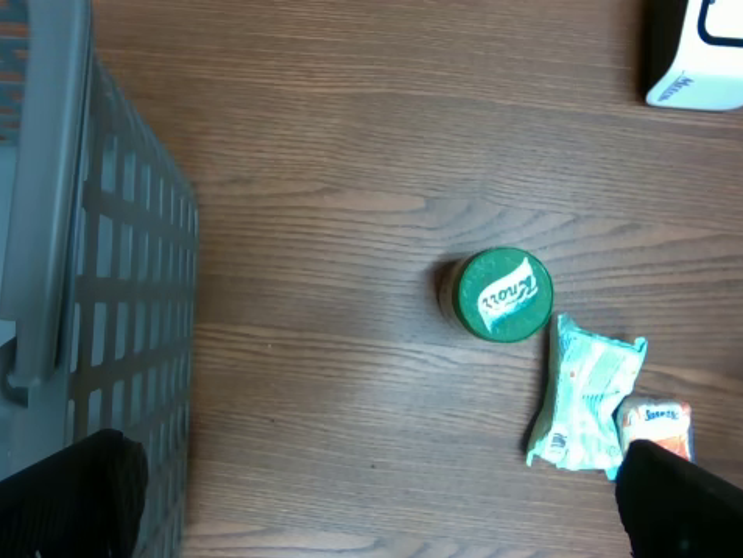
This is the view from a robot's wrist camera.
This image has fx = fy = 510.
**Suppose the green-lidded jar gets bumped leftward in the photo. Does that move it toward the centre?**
Yes

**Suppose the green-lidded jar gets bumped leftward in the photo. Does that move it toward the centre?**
Yes

